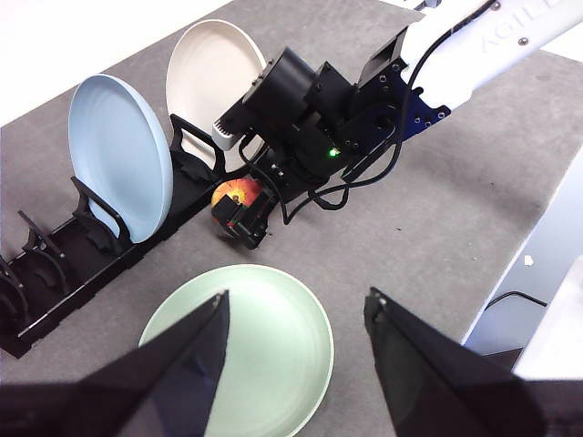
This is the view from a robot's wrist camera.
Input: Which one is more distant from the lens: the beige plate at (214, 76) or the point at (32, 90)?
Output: The point at (32, 90) is more distant.
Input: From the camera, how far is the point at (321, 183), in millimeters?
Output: Somewhere near 436 millimeters.
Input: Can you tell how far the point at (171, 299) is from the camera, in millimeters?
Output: Approximately 452 millimeters.
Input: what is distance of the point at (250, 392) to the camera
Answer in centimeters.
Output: About 41.1 centimeters from the camera.
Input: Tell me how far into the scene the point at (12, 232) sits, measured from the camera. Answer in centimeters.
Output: 57.7 centimeters from the camera.
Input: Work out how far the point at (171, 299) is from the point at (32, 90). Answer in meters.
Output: My estimate is 0.566 meters.
